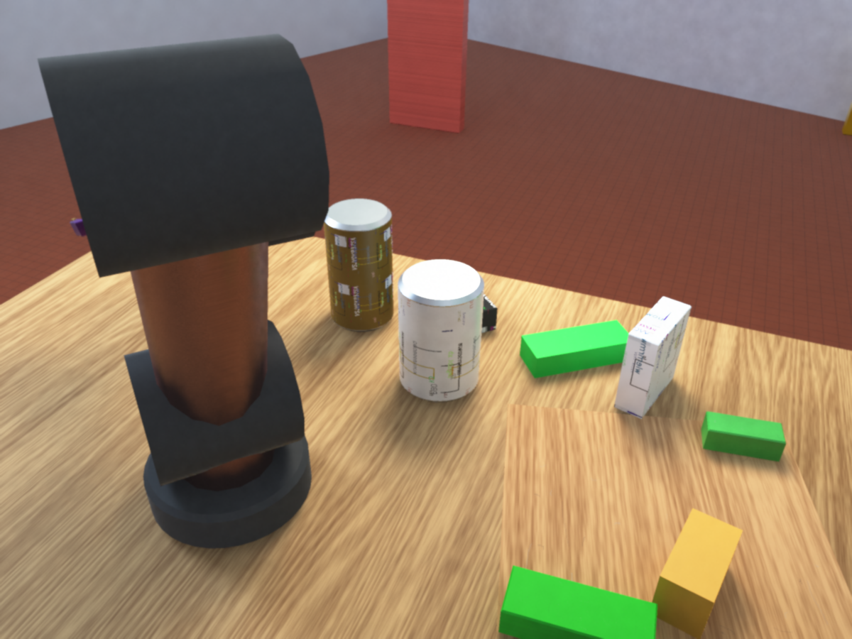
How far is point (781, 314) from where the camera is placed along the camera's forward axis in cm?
190.0

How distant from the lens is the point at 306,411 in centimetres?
63.9

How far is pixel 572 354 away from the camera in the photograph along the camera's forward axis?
677 mm

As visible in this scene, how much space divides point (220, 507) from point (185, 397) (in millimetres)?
104

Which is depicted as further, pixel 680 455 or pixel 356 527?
pixel 680 455

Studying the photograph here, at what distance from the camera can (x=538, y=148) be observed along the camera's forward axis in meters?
2.882

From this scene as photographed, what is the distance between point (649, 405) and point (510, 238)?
5.388 feet

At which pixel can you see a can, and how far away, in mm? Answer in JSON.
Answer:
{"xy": [360, 264], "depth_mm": 692}

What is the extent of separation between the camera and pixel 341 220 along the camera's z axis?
0.680 meters

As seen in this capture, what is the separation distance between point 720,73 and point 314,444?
347.9 cm

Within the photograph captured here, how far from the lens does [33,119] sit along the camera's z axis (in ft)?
10.189

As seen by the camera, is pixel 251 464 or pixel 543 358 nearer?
pixel 251 464

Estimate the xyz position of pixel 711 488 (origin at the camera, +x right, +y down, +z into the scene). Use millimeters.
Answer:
(225, 133, 567)

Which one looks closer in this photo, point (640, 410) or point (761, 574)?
point (761, 574)

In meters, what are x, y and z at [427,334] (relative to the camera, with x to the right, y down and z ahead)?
(0.001, 0.012, 0.606)

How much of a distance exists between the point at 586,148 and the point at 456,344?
2.466 metres

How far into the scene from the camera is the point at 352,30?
4195 millimetres

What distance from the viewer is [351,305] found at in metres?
0.719
